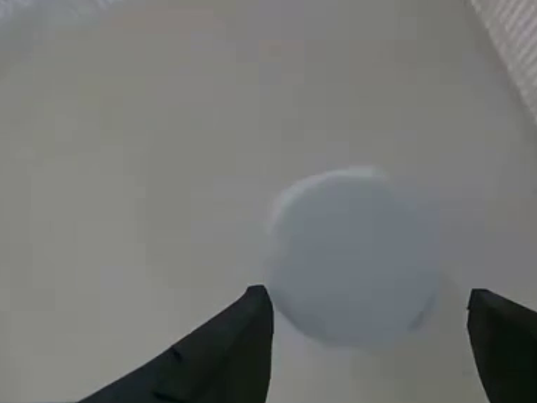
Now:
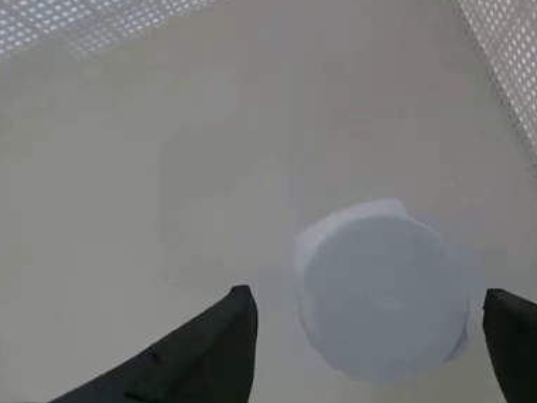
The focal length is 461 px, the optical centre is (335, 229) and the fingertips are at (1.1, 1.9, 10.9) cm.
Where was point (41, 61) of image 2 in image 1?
[19, 33]
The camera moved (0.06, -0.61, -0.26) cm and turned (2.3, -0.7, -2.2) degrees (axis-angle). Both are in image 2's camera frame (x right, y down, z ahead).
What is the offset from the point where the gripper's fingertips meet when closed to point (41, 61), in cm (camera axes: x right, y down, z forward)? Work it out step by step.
In image 1: (19, 33)
Lens distortion: small, but the parallax is too slight for a reliable depth
Estimated depth ≈ 20.2 cm
Right of the camera ≈ -13.1 cm
Down from the camera ≈ -7.4 cm
From the fingertips = (right, down, depth) - fingertips = (-13.1, -7.4, 20.2) - (1.1, 1.9, 10.9) = (-14.2, -9.3, 9.3) cm
Between the fingers? no
